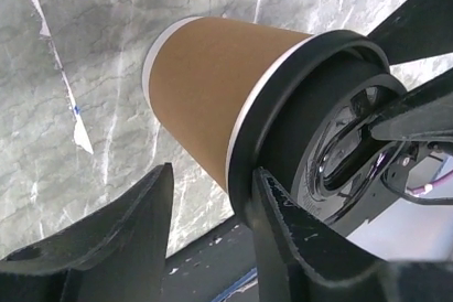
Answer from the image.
Distance from the claw tips to the brown paper cup near (208, 66) is estimated at 5 cm.
